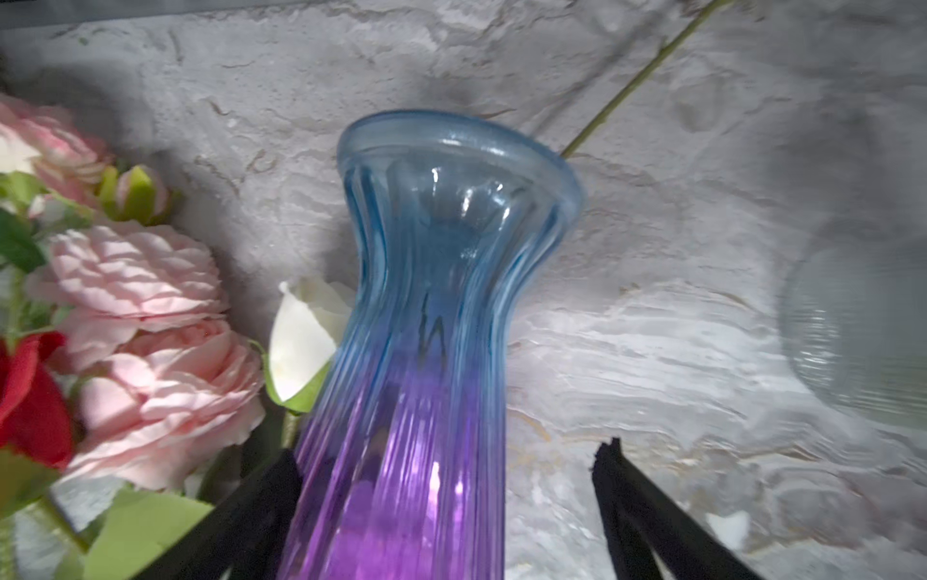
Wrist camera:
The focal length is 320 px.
If the picture were rotated 90 degrees to the left, would the white rosebud at pixel (294, 337) sit below or above the long thin green stem at pixel (581, 137)?
A) below
B) above
A) below
Would pushing the long thin green stem at pixel (581, 137) away from the white rosebud at pixel (294, 337) send it rightward in this image?
A) yes
B) no
A) yes
Which of the long thin green stem at pixel (581, 137) or the white rosebud at pixel (294, 337) would a wiper moving downward from the image's top border reach sooner?
A) the long thin green stem
B) the white rosebud
A) the long thin green stem
